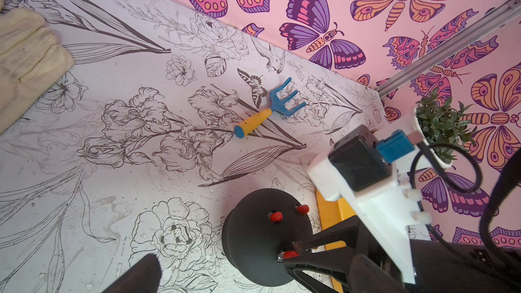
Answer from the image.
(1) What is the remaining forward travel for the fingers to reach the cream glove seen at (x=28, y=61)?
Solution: 21.0 cm.
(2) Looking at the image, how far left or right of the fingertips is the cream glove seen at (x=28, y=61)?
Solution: Left: 29.0 cm.
